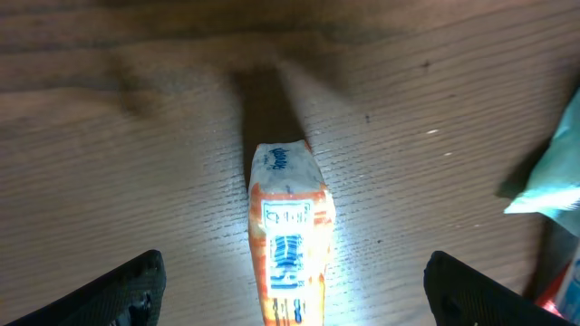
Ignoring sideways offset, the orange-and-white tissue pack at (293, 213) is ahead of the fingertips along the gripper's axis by 1.4 cm.
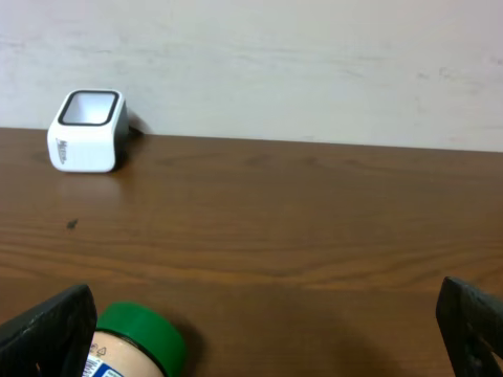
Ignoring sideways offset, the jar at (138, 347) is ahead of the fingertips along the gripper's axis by 6.7 cm.
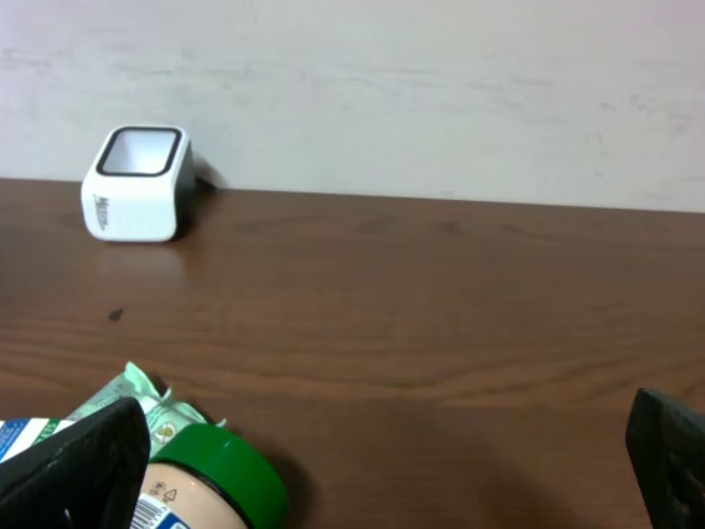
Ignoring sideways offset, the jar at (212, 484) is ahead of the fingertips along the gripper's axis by 6.8 cm.
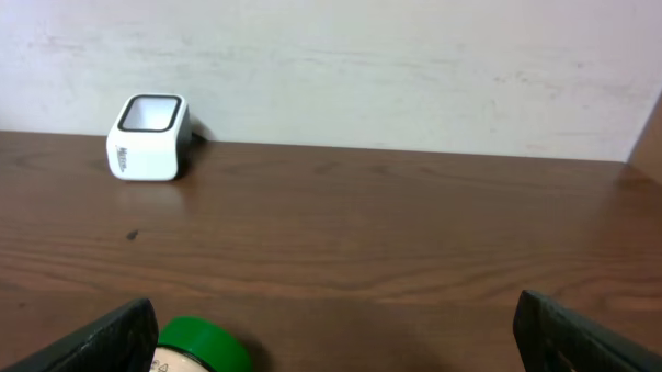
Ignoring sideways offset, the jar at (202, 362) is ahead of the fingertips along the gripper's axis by 6.7 cm.
